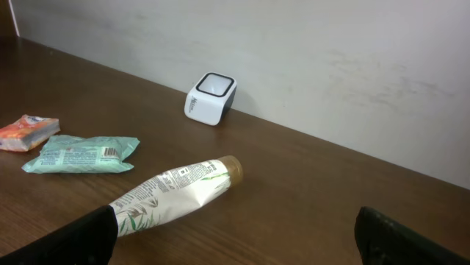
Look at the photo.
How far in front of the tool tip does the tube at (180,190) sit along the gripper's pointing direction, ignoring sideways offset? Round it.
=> 17 cm along the approach axis.
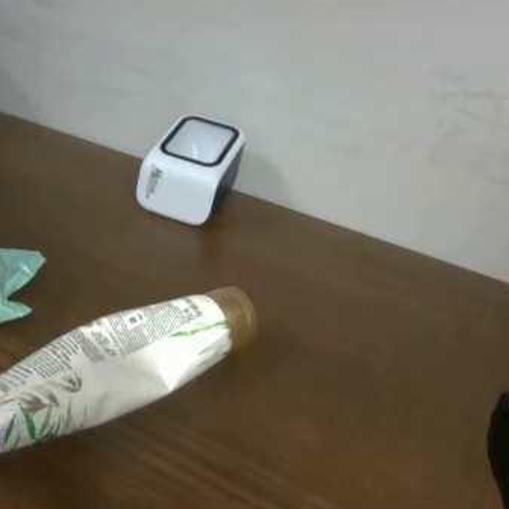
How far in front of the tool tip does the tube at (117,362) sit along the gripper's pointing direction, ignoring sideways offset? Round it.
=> 16 cm along the approach axis.
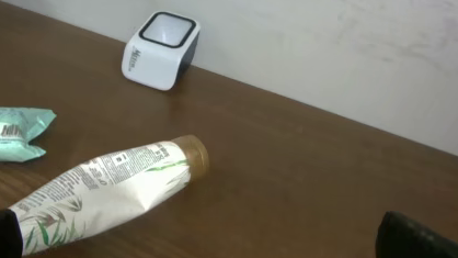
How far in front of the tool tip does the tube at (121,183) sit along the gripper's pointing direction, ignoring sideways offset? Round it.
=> 17 cm along the approach axis.
